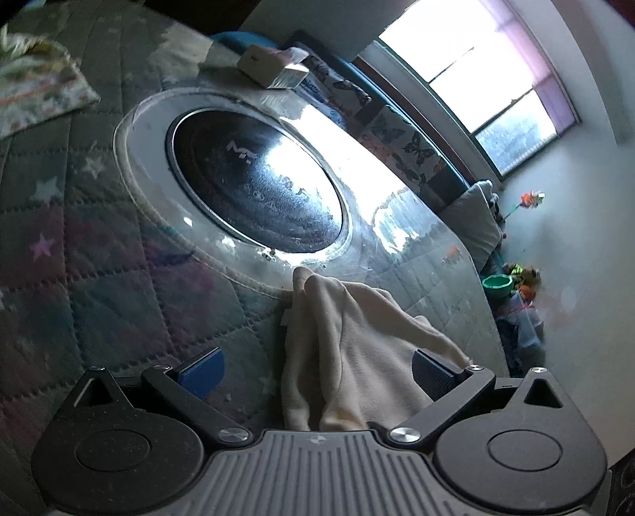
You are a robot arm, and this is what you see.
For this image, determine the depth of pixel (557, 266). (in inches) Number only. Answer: 69.5
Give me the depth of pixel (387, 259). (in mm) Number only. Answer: 364
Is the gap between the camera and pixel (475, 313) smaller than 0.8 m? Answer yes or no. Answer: yes
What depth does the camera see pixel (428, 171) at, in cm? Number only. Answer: 183.9
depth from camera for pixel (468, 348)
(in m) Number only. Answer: 0.411
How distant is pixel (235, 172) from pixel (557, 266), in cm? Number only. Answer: 246.9
